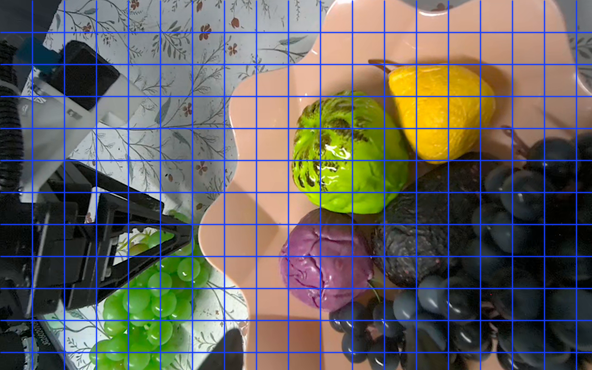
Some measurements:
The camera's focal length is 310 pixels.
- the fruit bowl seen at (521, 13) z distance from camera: 14.1 cm
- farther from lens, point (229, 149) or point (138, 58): point (138, 58)
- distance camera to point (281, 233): 23.8 cm
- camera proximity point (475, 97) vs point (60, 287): point (475, 97)
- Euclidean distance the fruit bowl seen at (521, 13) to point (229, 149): 24.5 cm
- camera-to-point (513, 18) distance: 14.5 cm
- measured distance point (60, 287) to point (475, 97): 25.6 cm
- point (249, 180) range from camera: 23.3 cm
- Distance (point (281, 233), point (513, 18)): 19.3 cm
